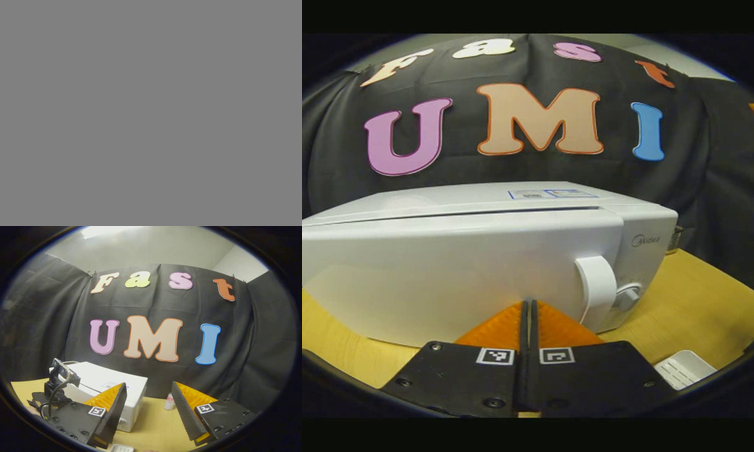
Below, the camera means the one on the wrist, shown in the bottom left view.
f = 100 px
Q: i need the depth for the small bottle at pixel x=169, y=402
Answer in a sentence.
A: Relative to the camera, the small bottle at pixel x=169, y=402 sits at a depth of 47.9 centimetres.
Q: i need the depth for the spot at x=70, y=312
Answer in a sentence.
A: Relative to the camera, the spot at x=70, y=312 sits at a depth of 75.2 centimetres.
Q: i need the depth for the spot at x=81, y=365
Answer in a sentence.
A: Relative to the camera, the spot at x=81, y=365 sits at a depth of 46.1 centimetres.
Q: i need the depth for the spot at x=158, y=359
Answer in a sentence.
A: Relative to the camera, the spot at x=158, y=359 sits at a depth of 63.7 centimetres.
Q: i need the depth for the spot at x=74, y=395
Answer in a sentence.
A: Relative to the camera, the spot at x=74, y=395 sits at a depth of 24.8 centimetres.
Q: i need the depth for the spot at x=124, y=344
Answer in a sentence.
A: Relative to the camera, the spot at x=124, y=344 sits at a depth of 68.0 centimetres.
